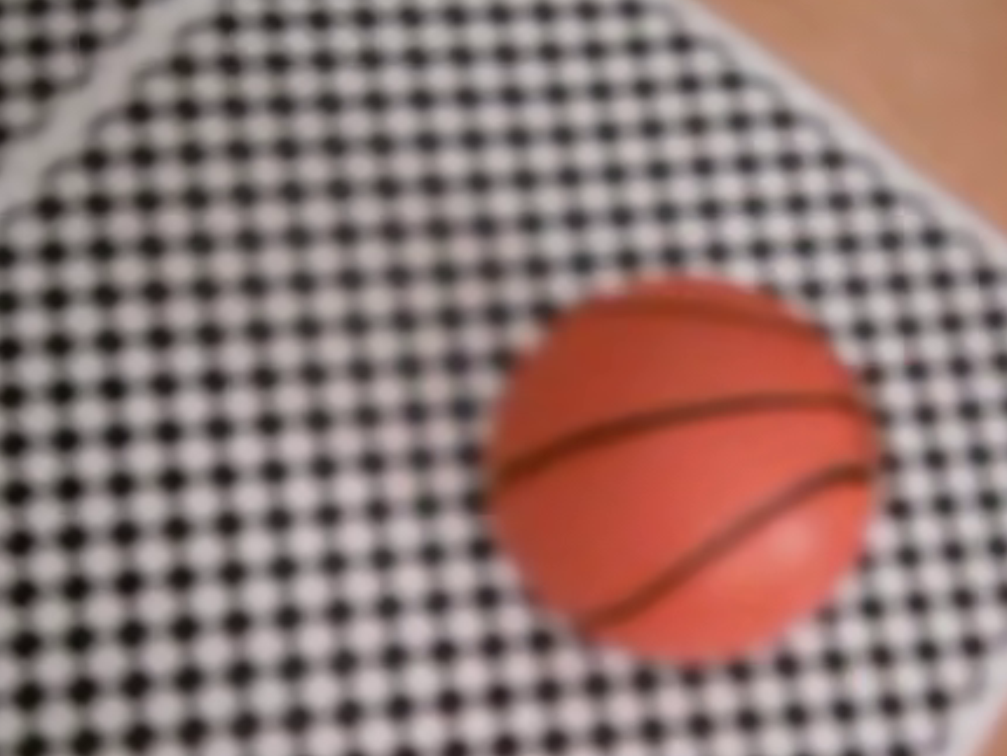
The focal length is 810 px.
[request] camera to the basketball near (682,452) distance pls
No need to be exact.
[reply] I'd say 11 centimeters.
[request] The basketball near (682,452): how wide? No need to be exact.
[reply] My estimate is 5 centimeters.
